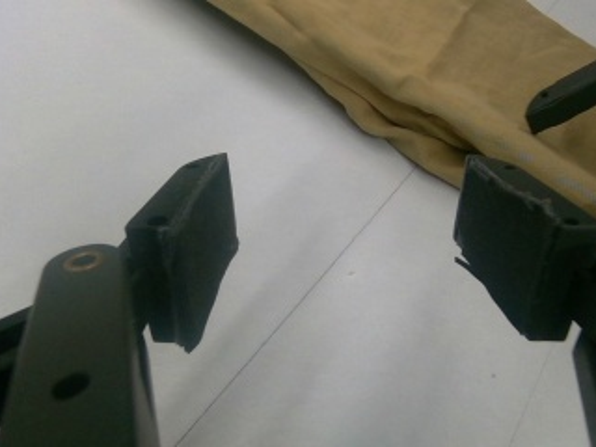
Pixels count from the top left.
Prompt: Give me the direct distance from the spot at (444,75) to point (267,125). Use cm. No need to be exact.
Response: 11

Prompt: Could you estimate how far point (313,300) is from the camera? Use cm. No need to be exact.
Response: 16

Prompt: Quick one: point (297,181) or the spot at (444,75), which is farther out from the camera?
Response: spot at (444,75)

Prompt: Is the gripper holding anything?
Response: No, there is nothing between its jaws.

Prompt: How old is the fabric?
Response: Can't tell from a photo.

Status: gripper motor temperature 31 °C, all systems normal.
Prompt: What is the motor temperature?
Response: The gripper motor is reported at 31 °C.

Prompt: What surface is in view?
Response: It is a flat, whitish surface with thin dark lines across it.

